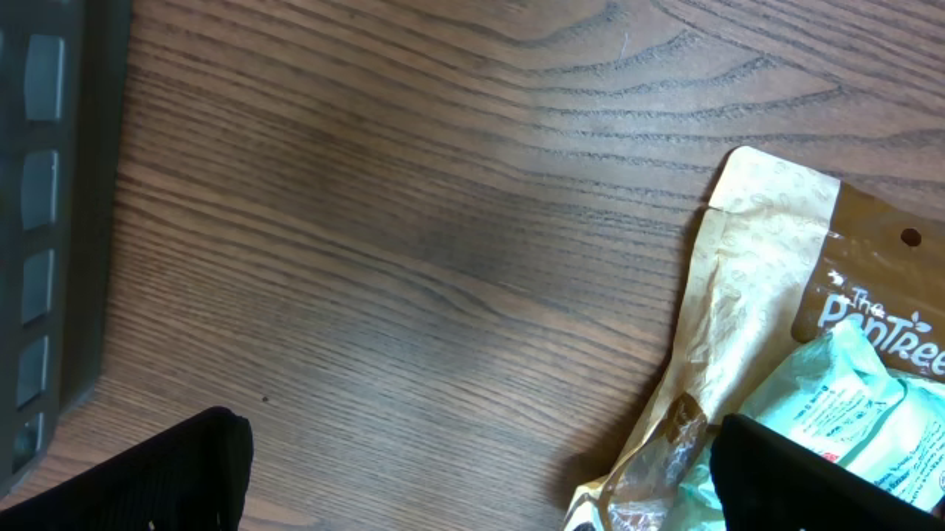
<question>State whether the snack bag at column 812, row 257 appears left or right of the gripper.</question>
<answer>right</answer>
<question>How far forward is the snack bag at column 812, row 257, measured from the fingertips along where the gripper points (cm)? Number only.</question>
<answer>10.1</answer>
